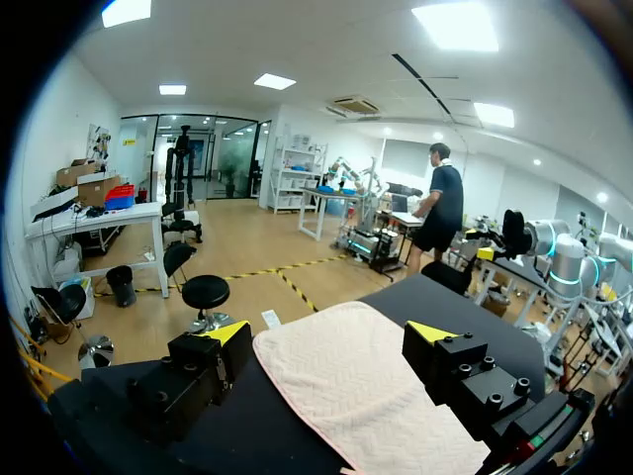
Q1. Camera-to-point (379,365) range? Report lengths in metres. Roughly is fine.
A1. 0.4 metres

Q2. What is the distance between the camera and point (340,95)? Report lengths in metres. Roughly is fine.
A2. 2.5 metres

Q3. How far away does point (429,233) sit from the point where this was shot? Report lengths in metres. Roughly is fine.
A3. 1.6 metres

